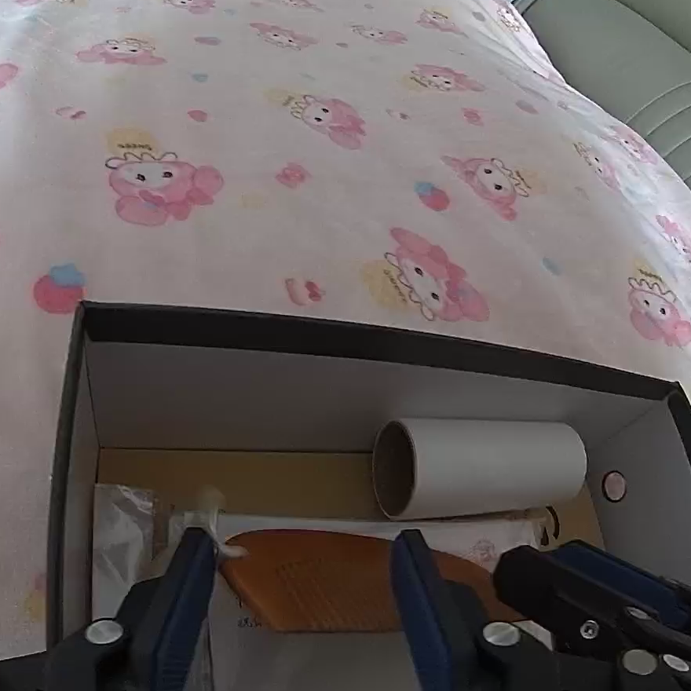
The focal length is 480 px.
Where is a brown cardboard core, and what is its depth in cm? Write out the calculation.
Location: (394, 447)
Endpoints: (393, 422), (393, 517)
Size in pixels = 517 - 422 = 95 px
Real size ~ 4.0 cm
Distance from the camera = focal length * real size / size in pixels = 480 * 4.0 / 95 = 20.2 cm
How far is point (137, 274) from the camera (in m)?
0.241
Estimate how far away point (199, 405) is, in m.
0.168
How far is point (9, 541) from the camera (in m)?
0.165
